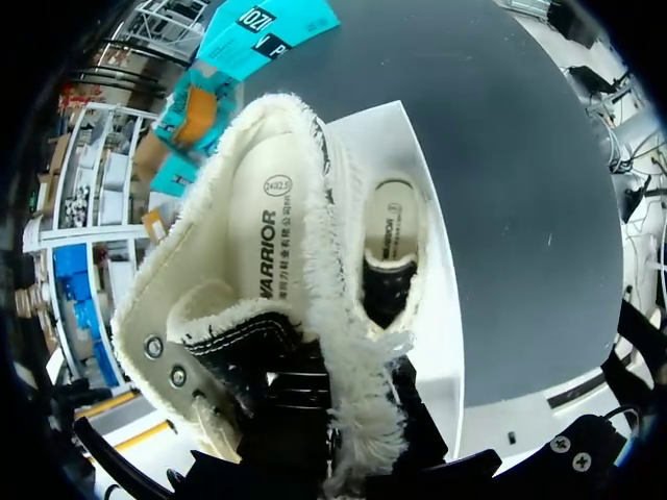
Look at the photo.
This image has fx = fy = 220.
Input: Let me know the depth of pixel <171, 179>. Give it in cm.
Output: 113.5
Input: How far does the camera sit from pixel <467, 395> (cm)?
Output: 25.5
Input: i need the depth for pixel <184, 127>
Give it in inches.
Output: 40.7
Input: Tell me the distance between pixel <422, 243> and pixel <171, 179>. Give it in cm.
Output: 164.0
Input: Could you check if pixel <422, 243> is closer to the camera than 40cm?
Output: yes
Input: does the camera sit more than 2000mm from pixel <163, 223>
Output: no
